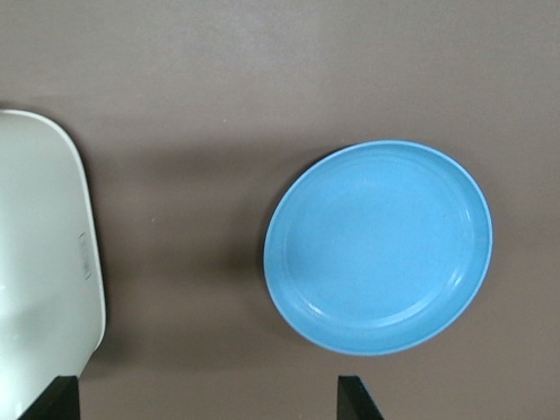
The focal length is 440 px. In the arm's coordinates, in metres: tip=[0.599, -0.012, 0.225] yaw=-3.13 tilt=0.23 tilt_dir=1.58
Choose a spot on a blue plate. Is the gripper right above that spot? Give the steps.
Blue plate: pixel (377, 247)
Going straight down, the gripper lands at: (225, 206)
Gap right in the picture: about 0.138 m
Gap up in the picture: about -0.041 m
Picture right, in the arm's axes = (cos(yaw), sin(yaw)) = (cos(-3.13), sin(-3.13)) = (-1.000, -0.012)
Picture up, in the arm's axes = (-sin(yaw), cos(yaw)) = (0.012, -1.000)
Move = gap right * picture right + gap up * picture up = 0.138 * (-1.000, -0.012) + (-0.041) * (0.012, -1.000) = (-0.138, 0.039) m
Goal = tip + move = (0.599, -0.012) + (-0.138, 0.039) = (0.461, 0.027) m
Length of the move = sqrt((-0.138)^2 + 0.039^2) = 0.143 m
Lined up (within 0.02 m)? 0.143 >= 0.02, so no
